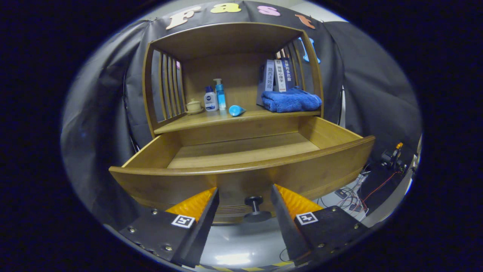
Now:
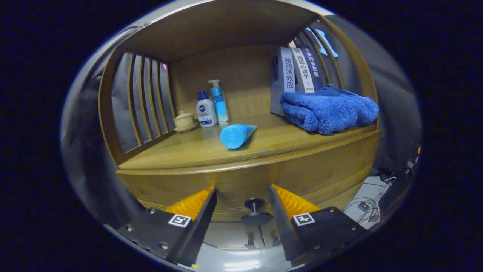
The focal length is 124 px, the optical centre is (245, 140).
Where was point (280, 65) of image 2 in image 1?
[265, 72]
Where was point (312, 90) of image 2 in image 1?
[284, 90]
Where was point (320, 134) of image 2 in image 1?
[277, 112]
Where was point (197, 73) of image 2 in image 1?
[205, 72]
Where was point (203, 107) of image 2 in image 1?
[209, 97]
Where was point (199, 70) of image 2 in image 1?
[206, 69]
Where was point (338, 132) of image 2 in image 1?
[287, 111]
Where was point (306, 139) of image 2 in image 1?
[268, 114]
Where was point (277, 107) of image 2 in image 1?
[260, 100]
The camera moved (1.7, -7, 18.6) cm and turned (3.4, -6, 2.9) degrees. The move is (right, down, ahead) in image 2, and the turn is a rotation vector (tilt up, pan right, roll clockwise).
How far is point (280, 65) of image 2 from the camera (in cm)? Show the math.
Same point in image 1: (265, 72)
Lens distortion: too large to triangulate
Estimated depth ~ 29.0 cm
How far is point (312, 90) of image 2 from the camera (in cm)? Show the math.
Same point in image 1: (284, 90)
Lens distortion: too large to triangulate
Estimated depth ~ 29.3 cm
